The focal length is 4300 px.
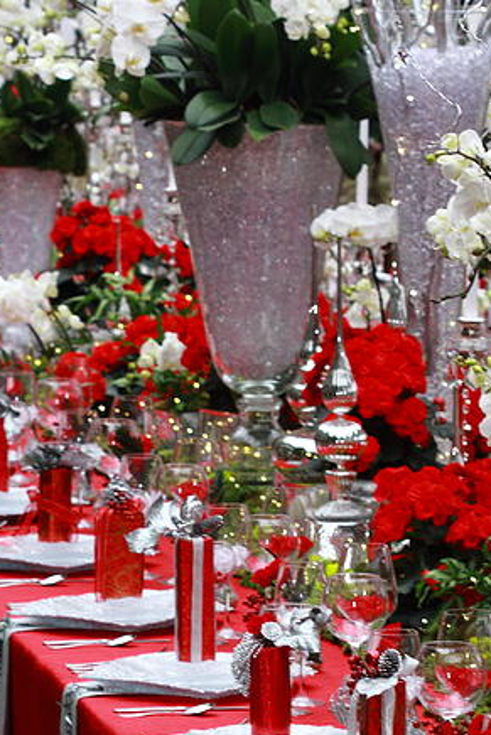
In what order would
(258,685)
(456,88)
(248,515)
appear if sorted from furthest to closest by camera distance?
1. (456,88)
2. (248,515)
3. (258,685)

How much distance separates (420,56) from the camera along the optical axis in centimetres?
764

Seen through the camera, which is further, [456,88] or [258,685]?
[456,88]

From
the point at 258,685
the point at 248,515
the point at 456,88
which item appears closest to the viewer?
the point at 258,685

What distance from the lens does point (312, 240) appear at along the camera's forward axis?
7986mm

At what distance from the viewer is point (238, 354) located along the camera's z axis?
7.99 metres

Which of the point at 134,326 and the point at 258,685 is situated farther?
the point at 134,326

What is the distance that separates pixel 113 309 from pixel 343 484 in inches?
125

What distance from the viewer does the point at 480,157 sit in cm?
504

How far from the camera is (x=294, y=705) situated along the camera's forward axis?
18.4 feet

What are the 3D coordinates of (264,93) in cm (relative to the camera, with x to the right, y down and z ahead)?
(3, -50, 785)

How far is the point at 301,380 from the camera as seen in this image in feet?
26.6

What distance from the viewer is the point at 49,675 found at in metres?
6.10

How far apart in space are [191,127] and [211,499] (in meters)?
0.96

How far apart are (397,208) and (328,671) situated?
194cm

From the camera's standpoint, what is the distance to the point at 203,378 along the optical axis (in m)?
8.36

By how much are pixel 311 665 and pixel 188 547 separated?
1.38 feet

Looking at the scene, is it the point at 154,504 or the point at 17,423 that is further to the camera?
the point at 17,423

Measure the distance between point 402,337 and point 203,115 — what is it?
1104mm

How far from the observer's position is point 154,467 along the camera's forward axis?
22.2ft

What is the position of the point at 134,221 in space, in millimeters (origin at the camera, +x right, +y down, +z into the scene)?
(-295, -387, 11414)

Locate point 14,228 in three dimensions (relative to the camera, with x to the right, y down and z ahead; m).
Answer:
(-0.58, -0.35, 10.83)

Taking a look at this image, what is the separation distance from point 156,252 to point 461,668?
5.63m
